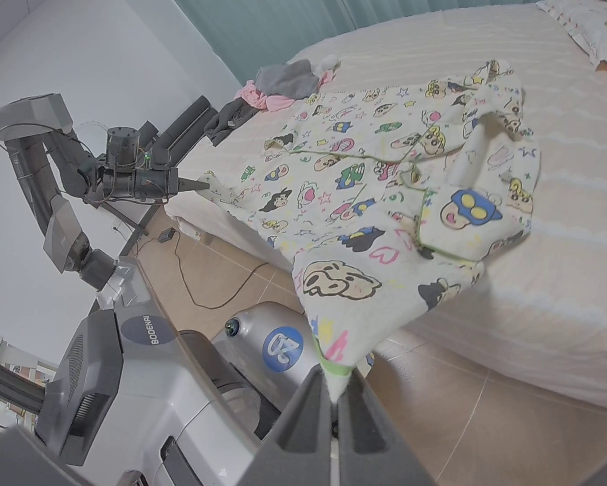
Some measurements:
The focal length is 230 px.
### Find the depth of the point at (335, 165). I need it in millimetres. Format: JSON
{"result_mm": 363}

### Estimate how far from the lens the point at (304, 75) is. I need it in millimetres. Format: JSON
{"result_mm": 673}

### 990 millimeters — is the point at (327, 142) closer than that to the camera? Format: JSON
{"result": true}

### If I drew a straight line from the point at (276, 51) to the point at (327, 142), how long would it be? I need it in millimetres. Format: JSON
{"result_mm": 2121}

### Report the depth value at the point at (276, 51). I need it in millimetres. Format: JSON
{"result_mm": 1781}

